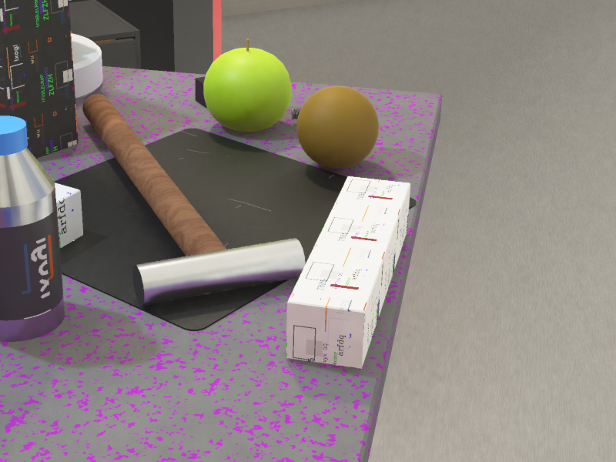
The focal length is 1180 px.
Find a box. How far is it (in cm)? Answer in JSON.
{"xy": [348, 274], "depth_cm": 71.8}
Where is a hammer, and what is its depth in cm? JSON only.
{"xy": [185, 227], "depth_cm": 80.6}
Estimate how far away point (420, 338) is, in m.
2.24
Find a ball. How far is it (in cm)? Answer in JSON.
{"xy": [337, 127], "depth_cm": 92.2}
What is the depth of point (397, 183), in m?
0.84
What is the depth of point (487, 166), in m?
3.01
